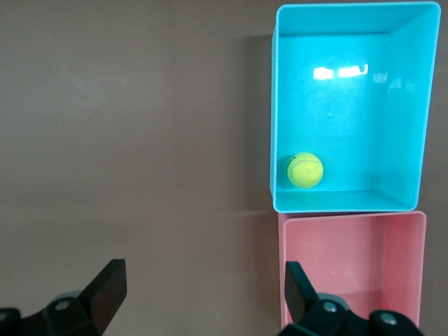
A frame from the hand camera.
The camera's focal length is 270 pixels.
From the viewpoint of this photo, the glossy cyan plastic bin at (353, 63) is 19.7 inches away.
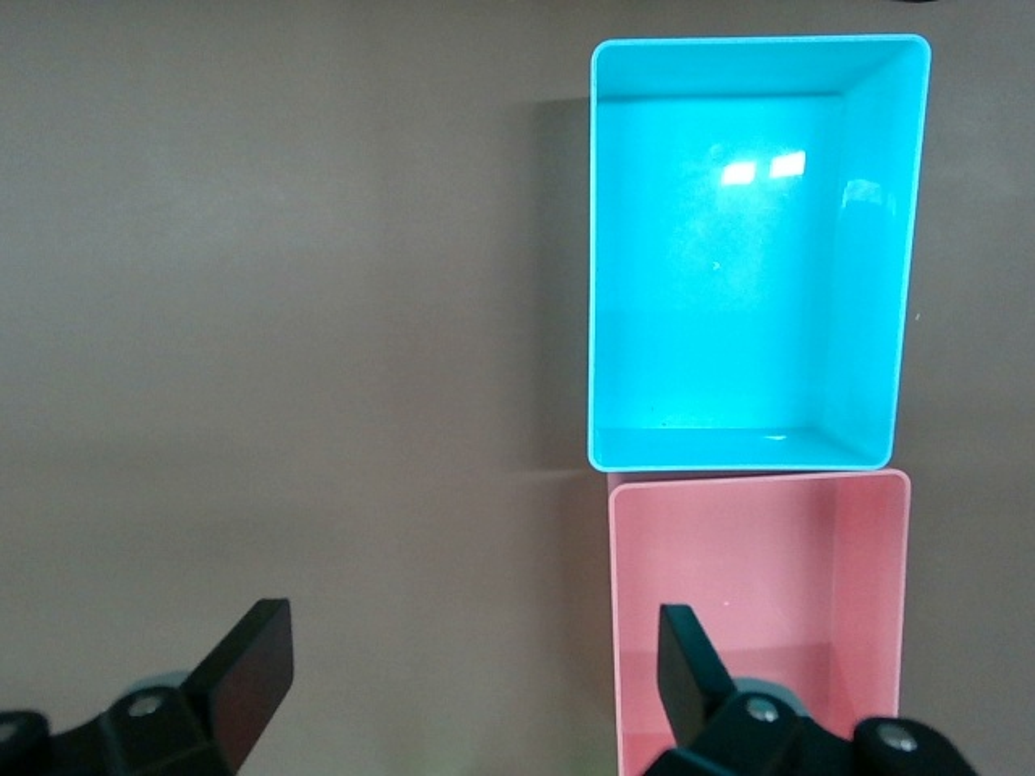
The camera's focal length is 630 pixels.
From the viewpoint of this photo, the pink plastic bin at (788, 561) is 24.1 inches away.
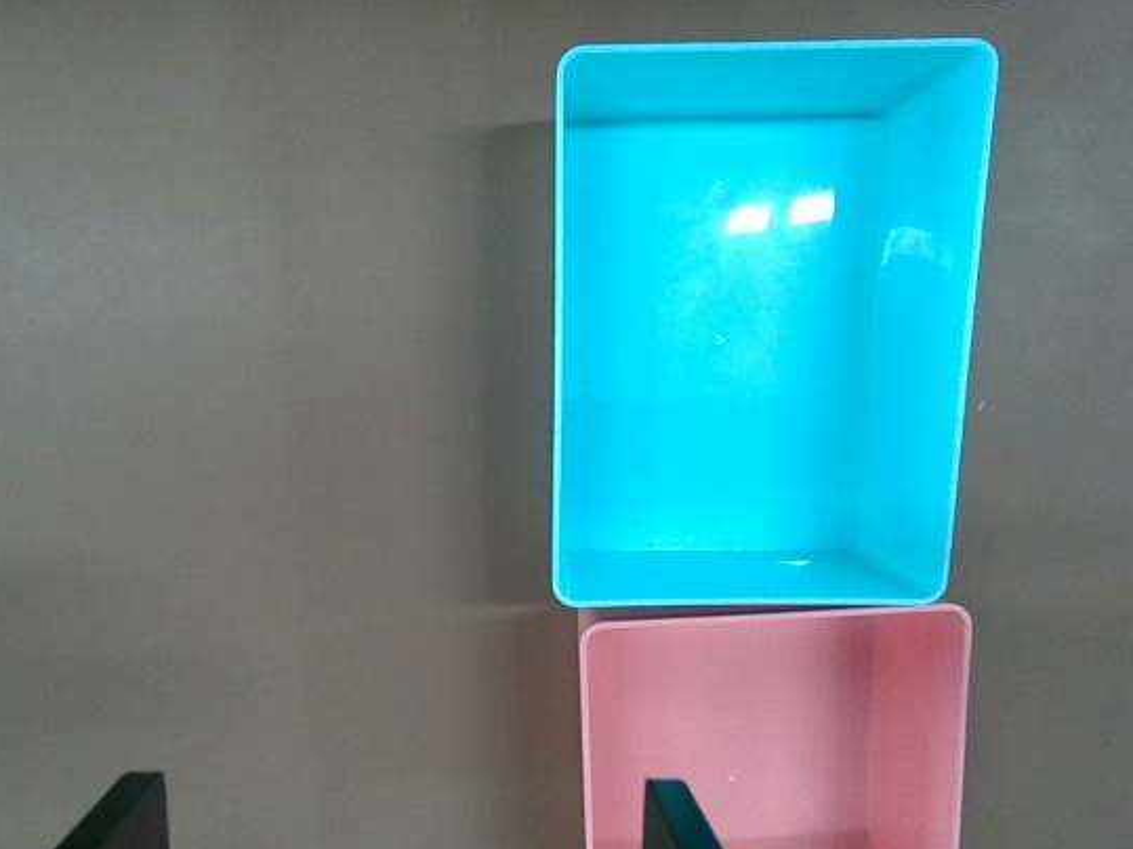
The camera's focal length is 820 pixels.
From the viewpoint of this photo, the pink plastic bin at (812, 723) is 24.1 inches away.
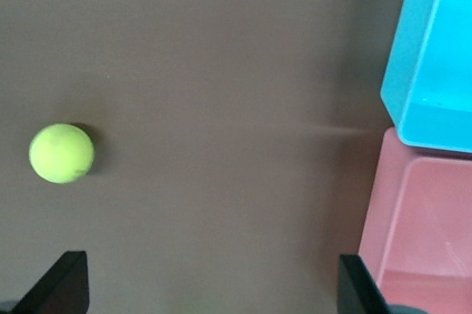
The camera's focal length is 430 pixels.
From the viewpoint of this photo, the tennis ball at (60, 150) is 18.2 inches away.
